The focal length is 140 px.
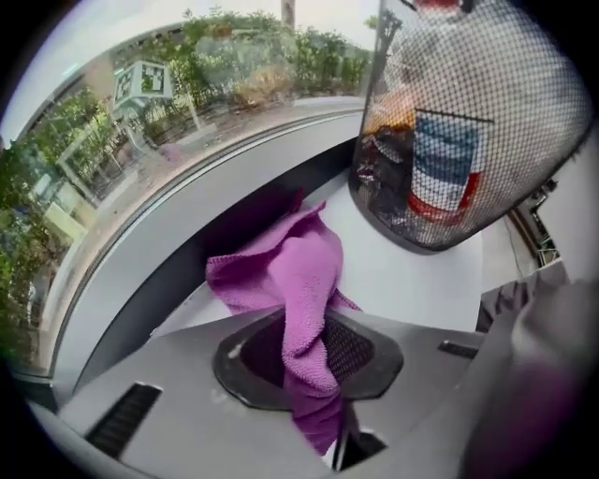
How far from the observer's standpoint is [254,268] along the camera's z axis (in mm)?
111

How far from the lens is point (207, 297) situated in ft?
0.340

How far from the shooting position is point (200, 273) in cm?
10.8

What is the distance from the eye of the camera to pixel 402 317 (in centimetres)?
9.9

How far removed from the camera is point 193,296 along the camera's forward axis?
9.7cm

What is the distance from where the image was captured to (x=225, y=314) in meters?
0.106

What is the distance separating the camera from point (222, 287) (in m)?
0.111

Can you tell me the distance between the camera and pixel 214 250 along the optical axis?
9.9 cm

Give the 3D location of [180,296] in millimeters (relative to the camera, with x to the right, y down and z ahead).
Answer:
(-100, 46, 89)

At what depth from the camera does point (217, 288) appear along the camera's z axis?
111 millimetres
